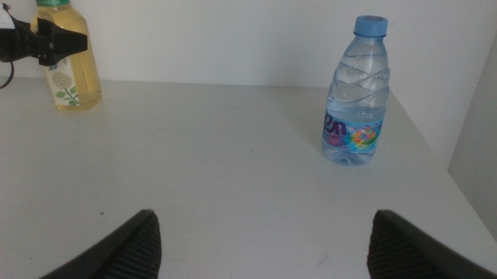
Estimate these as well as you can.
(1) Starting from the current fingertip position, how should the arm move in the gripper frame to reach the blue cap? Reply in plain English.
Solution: 4.4 inches right, 2.2 inches up and 10.3 inches forward from the fingertips.
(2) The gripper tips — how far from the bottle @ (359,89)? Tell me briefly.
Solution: 11.6 inches, roughly.
